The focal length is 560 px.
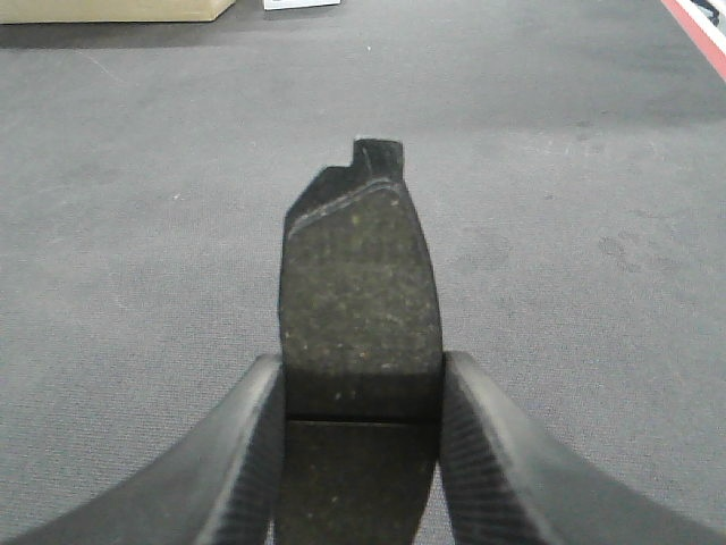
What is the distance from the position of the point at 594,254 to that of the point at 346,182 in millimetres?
395

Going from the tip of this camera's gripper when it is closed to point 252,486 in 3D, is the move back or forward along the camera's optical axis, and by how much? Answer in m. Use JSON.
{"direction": "back", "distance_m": 0.035}

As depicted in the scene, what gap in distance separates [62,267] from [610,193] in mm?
508

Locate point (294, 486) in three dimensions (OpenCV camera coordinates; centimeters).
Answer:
(-1.5, 5.2, 12.5)

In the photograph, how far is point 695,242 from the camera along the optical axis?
1.535 ft

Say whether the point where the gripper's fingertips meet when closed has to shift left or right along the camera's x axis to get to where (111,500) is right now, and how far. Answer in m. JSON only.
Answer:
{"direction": "left", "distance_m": 0.030}

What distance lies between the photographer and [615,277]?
1.457 ft

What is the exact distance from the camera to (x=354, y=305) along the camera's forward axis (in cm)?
11.9

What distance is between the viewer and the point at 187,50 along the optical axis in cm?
90.5

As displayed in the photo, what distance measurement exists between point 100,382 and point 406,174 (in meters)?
0.341

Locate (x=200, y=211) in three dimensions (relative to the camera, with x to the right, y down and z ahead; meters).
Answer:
(-0.161, -0.043, 0.559)

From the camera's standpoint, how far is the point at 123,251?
520 millimetres

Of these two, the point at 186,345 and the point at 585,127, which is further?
the point at 585,127

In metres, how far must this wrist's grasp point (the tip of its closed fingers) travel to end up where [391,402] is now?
0.007

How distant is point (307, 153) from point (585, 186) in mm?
293

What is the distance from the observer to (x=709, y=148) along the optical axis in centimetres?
57.4

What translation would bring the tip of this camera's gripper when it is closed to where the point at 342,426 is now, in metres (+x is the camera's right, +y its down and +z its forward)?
(-0.005, 0.007, 0.002)

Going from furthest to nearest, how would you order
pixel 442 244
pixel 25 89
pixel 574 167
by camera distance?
pixel 25 89
pixel 574 167
pixel 442 244

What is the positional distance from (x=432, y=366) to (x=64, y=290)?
1.497ft

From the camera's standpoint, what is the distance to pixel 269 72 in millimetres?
811

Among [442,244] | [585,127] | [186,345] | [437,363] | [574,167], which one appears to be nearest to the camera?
[437,363]

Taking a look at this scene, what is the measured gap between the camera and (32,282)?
1.631 ft

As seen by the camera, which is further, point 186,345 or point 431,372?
point 186,345

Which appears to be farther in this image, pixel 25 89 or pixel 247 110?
pixel 25 89

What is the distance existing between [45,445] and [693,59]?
82.8 centimetres

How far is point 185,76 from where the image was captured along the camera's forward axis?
2.704 feet

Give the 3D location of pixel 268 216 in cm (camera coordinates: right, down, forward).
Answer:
(-9.1, -3.7, 54.3)
